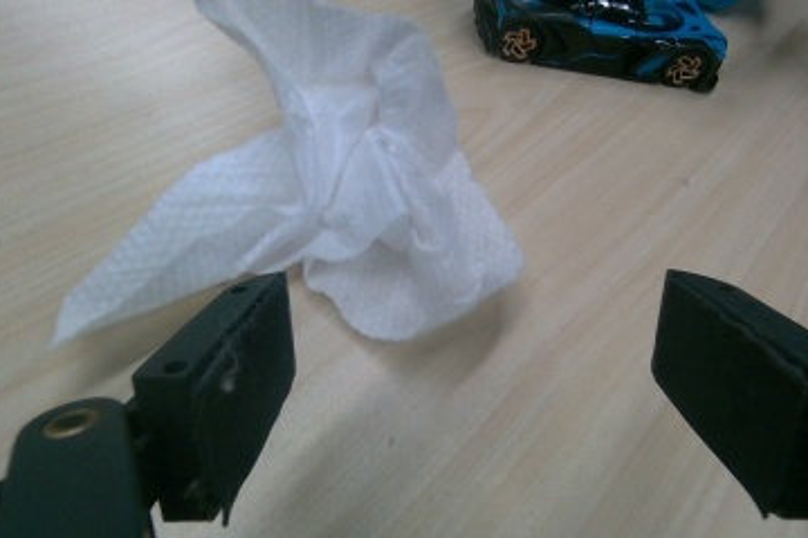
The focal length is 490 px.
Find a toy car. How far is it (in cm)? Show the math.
Pixel: (643, 39)
Endpoints: (485, 45), (726, 45)
Size in the image = 726 − 485 = 241 px
Physical size ≈ 12.6 cm
Distance from the camera = focal length × physical size / size in the image = 490 × 12.6 / 241 = 25.6 cm
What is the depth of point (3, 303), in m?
0.145
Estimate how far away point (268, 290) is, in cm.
8.9
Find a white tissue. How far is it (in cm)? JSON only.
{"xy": [344, 196], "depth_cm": 16.5}
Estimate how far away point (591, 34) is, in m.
0.241
